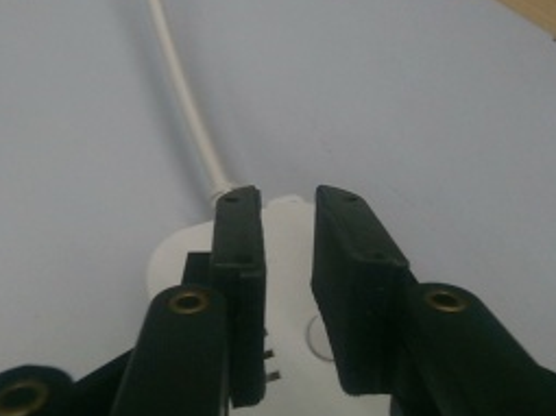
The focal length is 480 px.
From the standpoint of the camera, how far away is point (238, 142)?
204mm

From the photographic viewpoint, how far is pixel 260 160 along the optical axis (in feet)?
0.662

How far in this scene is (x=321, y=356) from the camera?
0.141m

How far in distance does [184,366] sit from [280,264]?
9.3 centimetres

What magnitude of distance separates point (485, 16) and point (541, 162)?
0.087 metres

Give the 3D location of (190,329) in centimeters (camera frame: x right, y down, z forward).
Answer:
(-1.2, 1.7, 6.6)

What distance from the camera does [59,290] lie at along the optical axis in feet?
0.558

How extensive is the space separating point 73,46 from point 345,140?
5.36 inches

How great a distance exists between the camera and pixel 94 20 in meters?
0.225

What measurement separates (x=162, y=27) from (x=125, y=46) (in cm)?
2.4

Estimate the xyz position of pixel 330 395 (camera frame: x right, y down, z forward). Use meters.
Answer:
(0.014, 0.053, 0.137)

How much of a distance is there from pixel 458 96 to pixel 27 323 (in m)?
0.208

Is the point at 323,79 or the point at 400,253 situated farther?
the point at 323,79

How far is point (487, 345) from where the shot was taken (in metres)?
0.064

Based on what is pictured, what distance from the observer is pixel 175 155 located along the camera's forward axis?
7.82 inches

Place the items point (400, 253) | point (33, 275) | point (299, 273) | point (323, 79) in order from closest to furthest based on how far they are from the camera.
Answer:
point (400, 253), point (299, 273), point (33, 275), point (323, 79)

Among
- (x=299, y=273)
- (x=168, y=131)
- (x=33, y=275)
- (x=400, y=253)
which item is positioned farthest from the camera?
(x=168, y=131)

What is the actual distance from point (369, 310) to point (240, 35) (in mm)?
185

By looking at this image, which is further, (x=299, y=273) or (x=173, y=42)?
(x=173, y=42)

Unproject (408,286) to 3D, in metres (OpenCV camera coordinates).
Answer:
(0.020, 0.012, 0.077)

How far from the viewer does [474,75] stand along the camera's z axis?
235mm

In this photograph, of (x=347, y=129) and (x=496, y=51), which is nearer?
(x=347, y=129)

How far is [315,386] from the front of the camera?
0.138 meters
